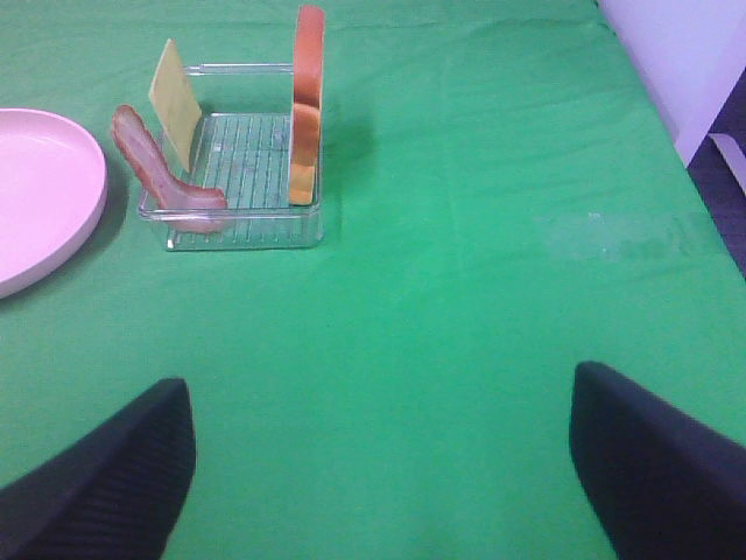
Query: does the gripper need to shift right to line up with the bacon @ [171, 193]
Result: No.
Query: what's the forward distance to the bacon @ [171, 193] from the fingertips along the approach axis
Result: 0.338 m.
